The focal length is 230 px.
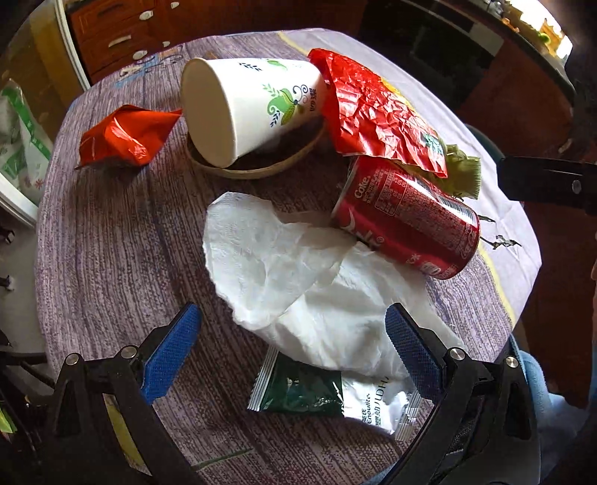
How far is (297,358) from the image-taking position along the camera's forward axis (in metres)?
0.097

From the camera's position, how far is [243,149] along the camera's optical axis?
109 millimetres

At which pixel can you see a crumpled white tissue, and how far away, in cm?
(299,276), 11.6 cm

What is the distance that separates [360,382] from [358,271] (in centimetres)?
6.3

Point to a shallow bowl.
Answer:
(256, 168)

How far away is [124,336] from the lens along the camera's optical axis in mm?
113

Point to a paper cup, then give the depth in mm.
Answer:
[241,104], 92 mm

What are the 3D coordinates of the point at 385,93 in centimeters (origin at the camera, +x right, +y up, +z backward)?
(6.2, 9.9, -12.0)

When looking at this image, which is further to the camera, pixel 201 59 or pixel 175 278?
pixel 175 278

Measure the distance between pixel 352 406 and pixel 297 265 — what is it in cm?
8.3

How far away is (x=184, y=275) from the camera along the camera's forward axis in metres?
0.134

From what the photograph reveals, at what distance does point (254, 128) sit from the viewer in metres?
0.105

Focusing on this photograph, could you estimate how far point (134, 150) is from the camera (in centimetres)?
13.5

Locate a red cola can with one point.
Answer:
(406, 216)

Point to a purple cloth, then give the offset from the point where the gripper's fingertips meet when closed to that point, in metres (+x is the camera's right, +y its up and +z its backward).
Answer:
(112, 243), offset (-0.134, 0.034, -0.003)

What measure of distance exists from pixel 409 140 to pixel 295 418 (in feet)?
0.584

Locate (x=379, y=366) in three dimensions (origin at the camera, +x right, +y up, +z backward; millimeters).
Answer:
(47, -66, -104)

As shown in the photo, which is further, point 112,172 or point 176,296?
point 112,172

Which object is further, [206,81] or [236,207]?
[236,207]

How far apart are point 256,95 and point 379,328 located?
5.36 inches

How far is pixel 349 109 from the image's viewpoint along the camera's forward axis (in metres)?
0.109

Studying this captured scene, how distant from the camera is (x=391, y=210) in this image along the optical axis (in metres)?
0.114

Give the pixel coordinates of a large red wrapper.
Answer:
(377,112)
